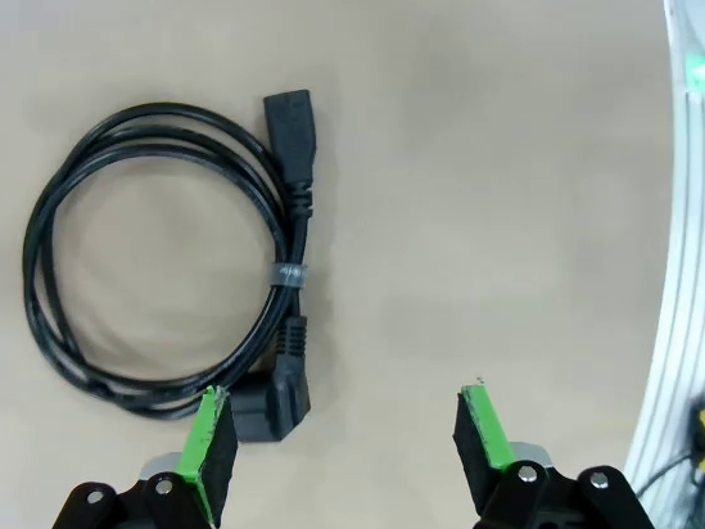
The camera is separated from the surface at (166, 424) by 0.239 m.
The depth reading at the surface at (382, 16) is 0.228 m.
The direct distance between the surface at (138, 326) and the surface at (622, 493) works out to 0.232 m.
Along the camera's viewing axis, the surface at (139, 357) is 0.234 m out.
